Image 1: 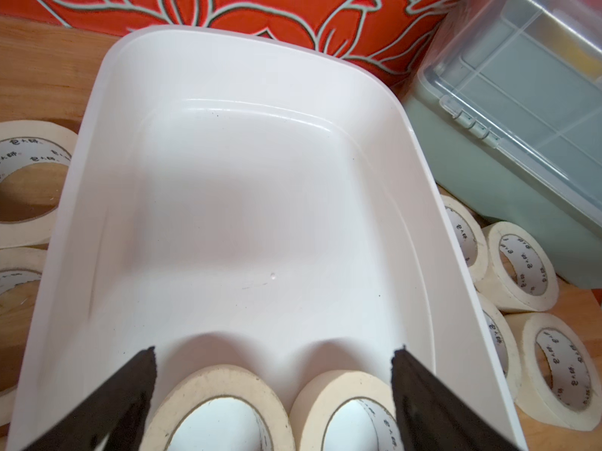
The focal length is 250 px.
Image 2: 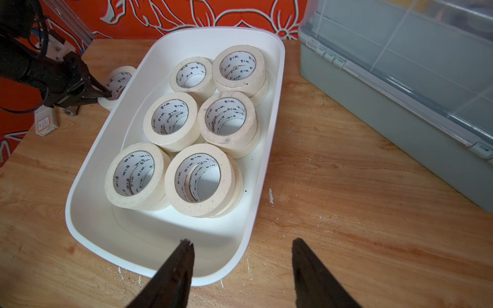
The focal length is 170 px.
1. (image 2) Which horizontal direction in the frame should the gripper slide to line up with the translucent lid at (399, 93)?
right
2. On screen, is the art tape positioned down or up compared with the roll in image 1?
down
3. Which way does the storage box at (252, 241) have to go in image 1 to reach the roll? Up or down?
up
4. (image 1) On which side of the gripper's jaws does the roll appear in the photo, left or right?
left
